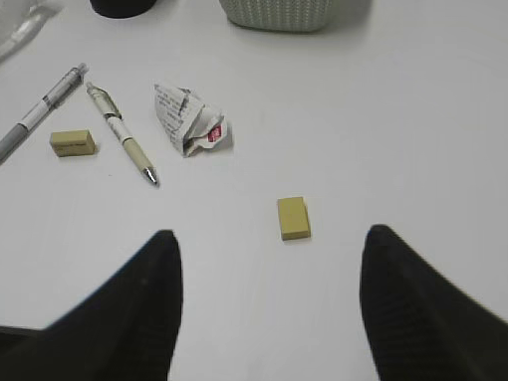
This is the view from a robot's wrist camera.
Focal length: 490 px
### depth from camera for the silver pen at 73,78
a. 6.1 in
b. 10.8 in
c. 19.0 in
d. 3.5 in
c

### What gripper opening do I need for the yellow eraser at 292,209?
0.8 in

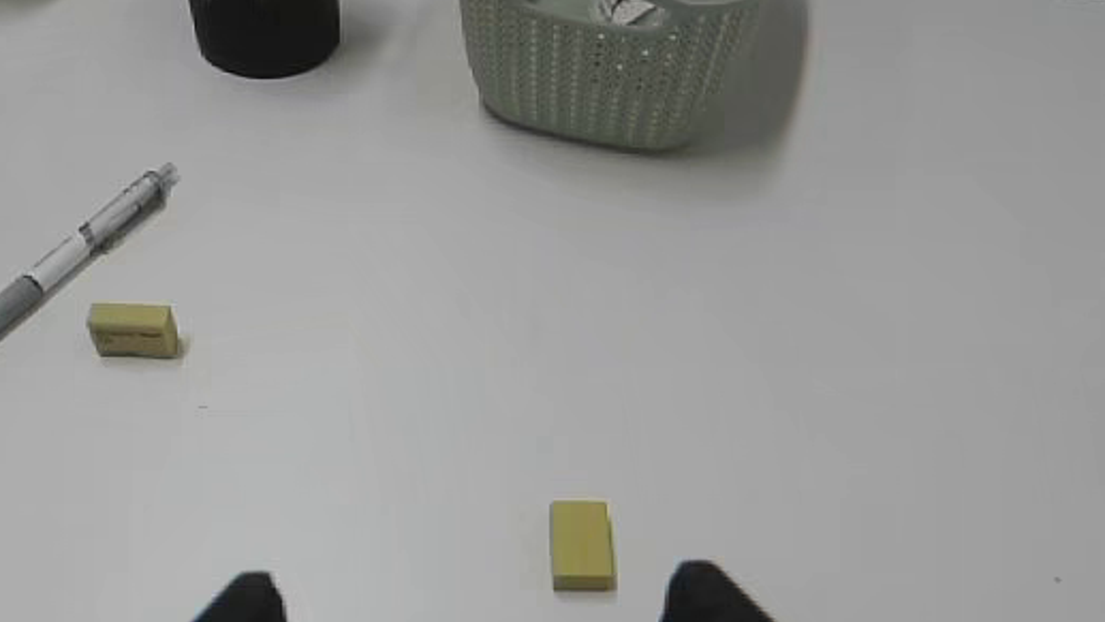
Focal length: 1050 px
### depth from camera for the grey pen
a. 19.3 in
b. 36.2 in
a

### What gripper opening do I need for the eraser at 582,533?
0.8 in

